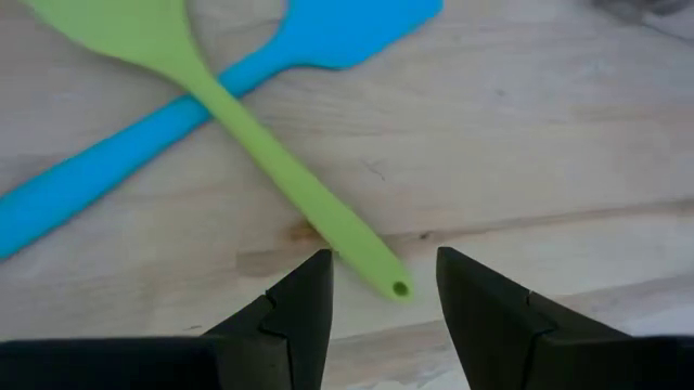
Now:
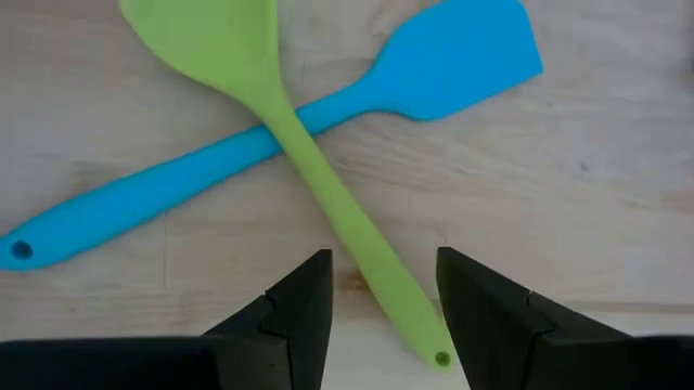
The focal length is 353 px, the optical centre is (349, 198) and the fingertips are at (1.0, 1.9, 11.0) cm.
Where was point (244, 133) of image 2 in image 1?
[171, 105]
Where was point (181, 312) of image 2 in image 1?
[145, 289]
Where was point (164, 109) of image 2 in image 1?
[86, 94]
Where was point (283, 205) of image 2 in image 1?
[223, 168]
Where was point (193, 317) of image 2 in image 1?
[156, 292]
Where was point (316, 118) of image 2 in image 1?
[237, 81]
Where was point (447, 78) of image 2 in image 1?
[353, 25]
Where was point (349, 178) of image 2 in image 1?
[280, 133]
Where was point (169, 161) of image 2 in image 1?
[102, 142]
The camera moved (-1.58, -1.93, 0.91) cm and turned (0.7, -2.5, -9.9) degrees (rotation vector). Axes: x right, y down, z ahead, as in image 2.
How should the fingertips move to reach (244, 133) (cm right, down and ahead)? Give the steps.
In image 1: (171, 105)
Lens distortion: small
With the camera's turn undone = (171, 105) rotated by (-0.7, 2.5, 9.9) degrees = (208, 84)
Shift in y = 84 - 133 = -49 px
Pixels from centre = 84 - 198 = -114 px
Depth = (focal length * move down - pixels from centre * move ahead) / shift = (353 * (-1.93) - (-114) * 0.91) / (-49) = (-681.29 - (-103.74)) / (-49) = -577.55 / (-49) = 11.8 cm
Right of the camera = (x - centre x) * depth / focal length = (244 - 349) * 11.8 / 353 = -3.5 cm
Down from the camera = (y - centre y) * depth / focal length = (133 - 198) * 11.8 / 353 = -2.2 cm
From the fingertips = (right, down, depth) - fingertips = (-3.5, -2.2, 11.8) - (1.0, 1.9, 11.0) = (-4.5, -4.1, 0.8) cm
Would closing now pinch that exact spot? no
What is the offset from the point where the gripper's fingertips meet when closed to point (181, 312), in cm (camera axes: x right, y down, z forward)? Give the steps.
In image 1: (145, 289)
Lens distortion: small
With the camera's turn undone = (145, 289) rotated by (-0.7, 2.5, 9.9) degrees = (152, 257)
Shift in y = 257 - 312 = -55 px
Pixels from centre = 257 - 198 = 59 px
Depth = (focal length * move down - pixels from centre * move ahead) / shift = (353 * (-1.93) - 59 * 0.91) / (-55) = (-681.29 - 53.69) / (-55) = -734.98 / (-55) = 13.4 cm
Right of the camera = (x - centre x) * depth / focal length = (181 - 349) * 13.4 / 353 = -6.4 cm
Down from the camera = (y - centre y) * depth / focal length = (312 - 198) * 13.4 / 353 = 4.3 cm
From the fingertips = (right, down, depth) - fingertips = (-6.4, 4.3, 13.4) - (1.0, 1.9, 11.0) = (-7.4, 2.4, 2.4) cm
Would closing now pinch that exact spot? no
